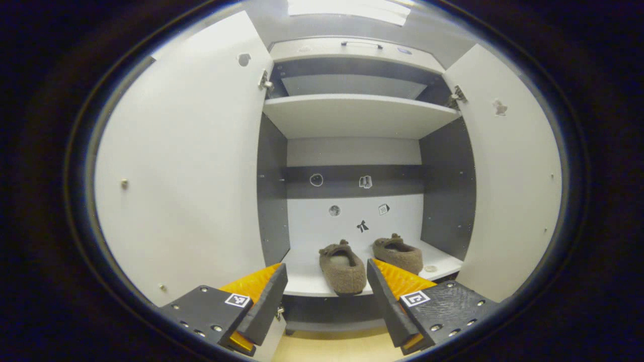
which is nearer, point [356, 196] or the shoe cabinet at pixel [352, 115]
The shoe cabinet at pixel [352, 115]
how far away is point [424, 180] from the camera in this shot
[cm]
51.6 centimeters
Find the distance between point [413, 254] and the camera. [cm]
28.0 centimeters
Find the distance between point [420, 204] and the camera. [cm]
52.4 centimeters
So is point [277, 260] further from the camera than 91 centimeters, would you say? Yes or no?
No
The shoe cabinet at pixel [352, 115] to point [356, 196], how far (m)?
0.297 meters
